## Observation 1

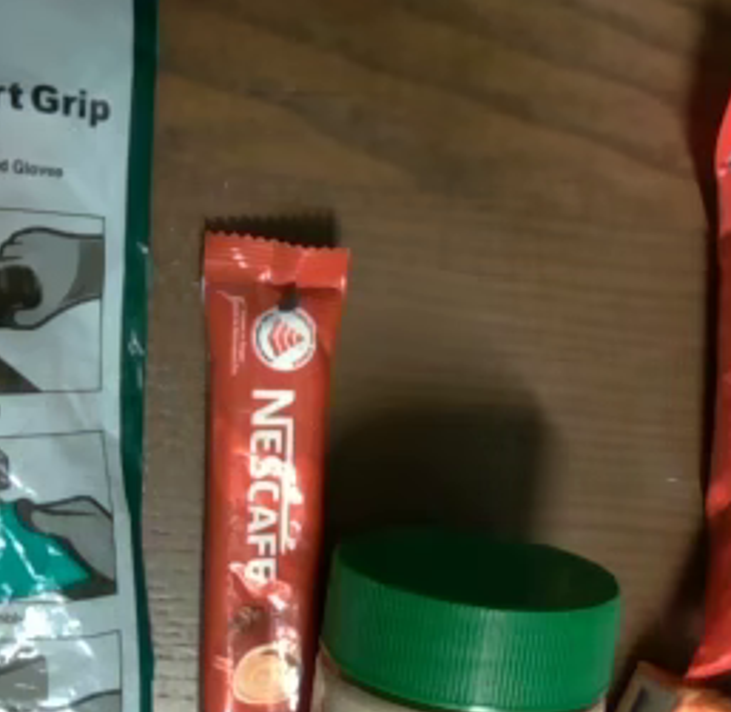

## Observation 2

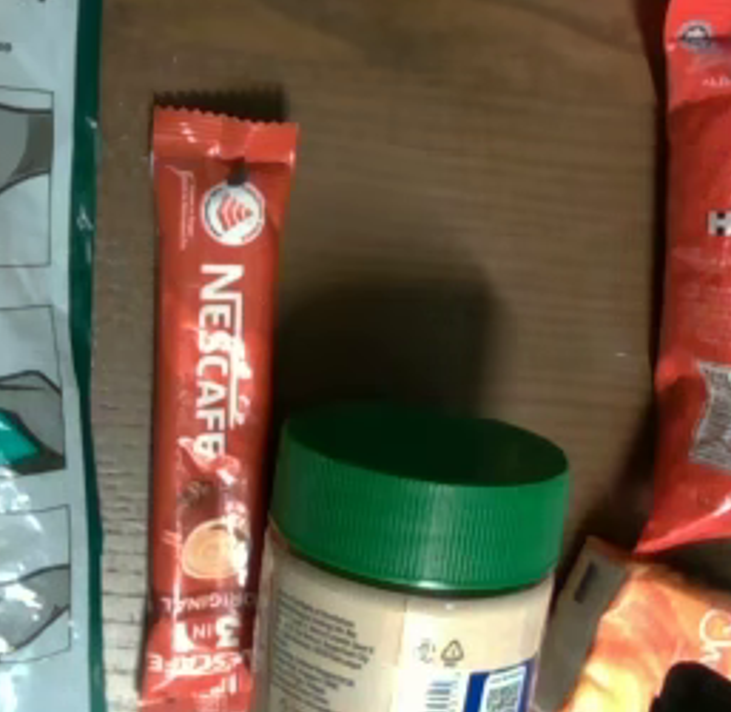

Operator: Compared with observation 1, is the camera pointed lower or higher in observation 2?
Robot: lower
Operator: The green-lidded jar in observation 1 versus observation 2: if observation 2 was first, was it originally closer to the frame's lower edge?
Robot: no
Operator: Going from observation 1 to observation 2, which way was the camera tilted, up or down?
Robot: down
